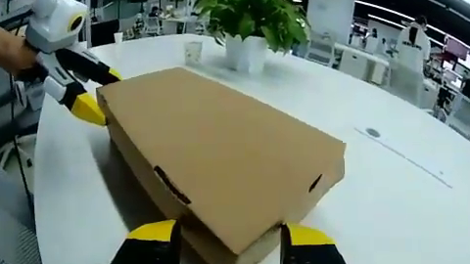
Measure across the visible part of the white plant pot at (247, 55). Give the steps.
Real span ≈ 13.2 cm
Edge pixels: (227, 54), (266, 55)
Span in the image = sqrt((266 - 227)^2 + (55 - 54)^2) = 39 px
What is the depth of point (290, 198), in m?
0.114
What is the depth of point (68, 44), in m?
0.208
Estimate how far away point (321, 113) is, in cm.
45.1
